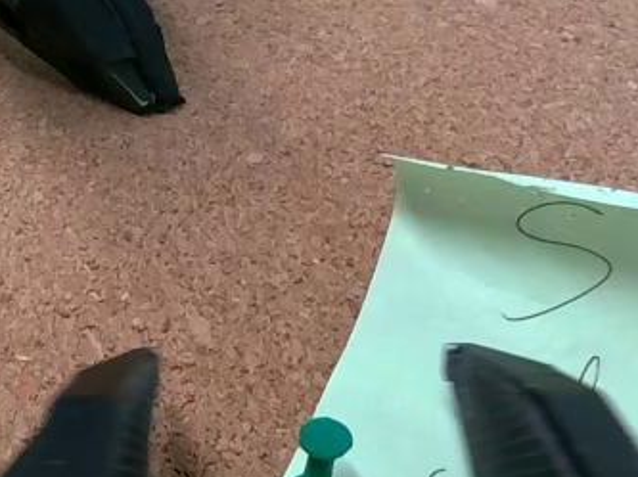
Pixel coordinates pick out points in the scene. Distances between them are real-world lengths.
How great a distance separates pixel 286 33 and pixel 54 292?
97 millimetres

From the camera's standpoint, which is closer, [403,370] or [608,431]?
[608,431]

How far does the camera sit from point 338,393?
11.4cm

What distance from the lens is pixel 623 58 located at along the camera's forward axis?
184mm

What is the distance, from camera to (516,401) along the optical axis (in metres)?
0.091

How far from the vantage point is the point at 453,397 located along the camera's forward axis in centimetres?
11.2

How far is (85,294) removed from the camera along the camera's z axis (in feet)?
0.419

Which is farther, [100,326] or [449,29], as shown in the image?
[449,29]

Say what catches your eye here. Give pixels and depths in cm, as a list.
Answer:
- green note (543, 261): 11.9 cm

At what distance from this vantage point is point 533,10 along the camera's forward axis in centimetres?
20.1

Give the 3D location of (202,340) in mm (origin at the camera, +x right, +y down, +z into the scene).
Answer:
(-19, 17, 121)

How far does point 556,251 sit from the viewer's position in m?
0.116

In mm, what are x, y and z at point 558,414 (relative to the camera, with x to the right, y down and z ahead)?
(27, 20, 86)

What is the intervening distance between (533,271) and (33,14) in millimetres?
114

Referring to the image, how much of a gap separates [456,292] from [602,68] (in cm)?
8.4

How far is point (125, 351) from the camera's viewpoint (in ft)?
0.372

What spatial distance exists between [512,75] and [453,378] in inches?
3.64

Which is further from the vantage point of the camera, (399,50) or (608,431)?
(399,50)
